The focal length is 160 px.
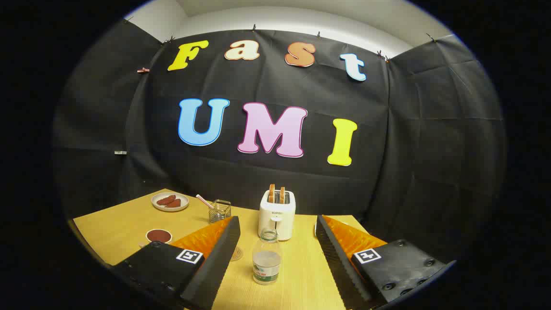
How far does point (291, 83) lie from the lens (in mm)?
820

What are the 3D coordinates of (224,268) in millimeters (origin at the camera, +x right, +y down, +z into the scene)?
(-36, 90, 77)

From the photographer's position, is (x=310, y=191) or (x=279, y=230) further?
(x=310, y=191)

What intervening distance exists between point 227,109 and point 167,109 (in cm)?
46.1

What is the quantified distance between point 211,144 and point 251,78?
19.45 inches

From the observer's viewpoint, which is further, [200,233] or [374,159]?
[374,159]

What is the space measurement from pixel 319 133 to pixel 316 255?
0.667 metres

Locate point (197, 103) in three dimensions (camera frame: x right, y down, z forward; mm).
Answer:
(-472, -353, 825)

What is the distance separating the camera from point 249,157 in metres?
0.818

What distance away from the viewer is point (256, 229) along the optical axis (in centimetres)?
53.7

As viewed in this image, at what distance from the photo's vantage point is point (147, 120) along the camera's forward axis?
2.768 feet

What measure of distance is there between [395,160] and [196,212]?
115.5cm

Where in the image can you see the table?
(112, 230)

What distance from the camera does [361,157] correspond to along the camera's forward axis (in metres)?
0.824

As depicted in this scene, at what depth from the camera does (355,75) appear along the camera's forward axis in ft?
2.706

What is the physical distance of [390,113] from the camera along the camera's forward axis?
0.813m

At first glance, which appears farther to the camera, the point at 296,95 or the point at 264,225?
the point at 296,95

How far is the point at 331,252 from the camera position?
0.087m
